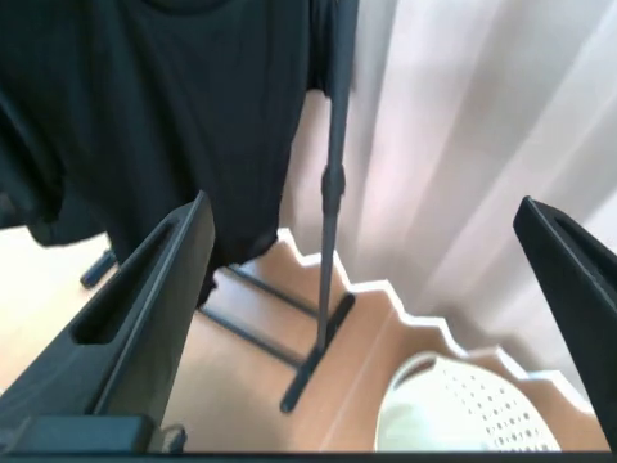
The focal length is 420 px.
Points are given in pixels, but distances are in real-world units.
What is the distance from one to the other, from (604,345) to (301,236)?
1.20 meters

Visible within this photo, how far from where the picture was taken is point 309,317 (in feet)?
4.19

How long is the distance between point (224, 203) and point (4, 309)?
91.0 centimetres

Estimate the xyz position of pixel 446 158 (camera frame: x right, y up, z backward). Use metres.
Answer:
(0.257, 0.134, -0.755)

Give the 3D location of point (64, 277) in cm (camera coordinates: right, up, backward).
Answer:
(-74.1, -14.0, -131.0)

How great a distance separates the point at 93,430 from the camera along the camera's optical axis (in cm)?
7.5

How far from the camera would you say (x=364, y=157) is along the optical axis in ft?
2.76

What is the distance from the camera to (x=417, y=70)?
2.090 feet

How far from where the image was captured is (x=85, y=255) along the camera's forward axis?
4.440 ft

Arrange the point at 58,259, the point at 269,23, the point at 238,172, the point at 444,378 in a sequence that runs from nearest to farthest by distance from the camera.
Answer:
the point at 269,23, the point at 238,172, the point at 444,378, the point at 58,259

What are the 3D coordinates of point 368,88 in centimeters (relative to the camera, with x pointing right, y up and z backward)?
(10.3, 24.4, -70.4)

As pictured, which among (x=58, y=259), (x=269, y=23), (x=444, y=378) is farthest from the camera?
(x=58, y=259)

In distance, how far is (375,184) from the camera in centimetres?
89.8

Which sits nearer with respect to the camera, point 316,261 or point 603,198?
point 603,198

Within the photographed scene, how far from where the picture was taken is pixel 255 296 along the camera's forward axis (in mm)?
1310

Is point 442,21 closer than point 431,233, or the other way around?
point 442,21

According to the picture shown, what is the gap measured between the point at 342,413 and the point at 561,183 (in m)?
0.82

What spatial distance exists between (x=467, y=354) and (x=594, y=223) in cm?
70.5

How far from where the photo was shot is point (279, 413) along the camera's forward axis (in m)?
1.13

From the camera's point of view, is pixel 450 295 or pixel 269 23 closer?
pixel 269 23

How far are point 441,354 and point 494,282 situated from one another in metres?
0.39

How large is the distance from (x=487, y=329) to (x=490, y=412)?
218 mm

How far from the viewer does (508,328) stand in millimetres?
1064
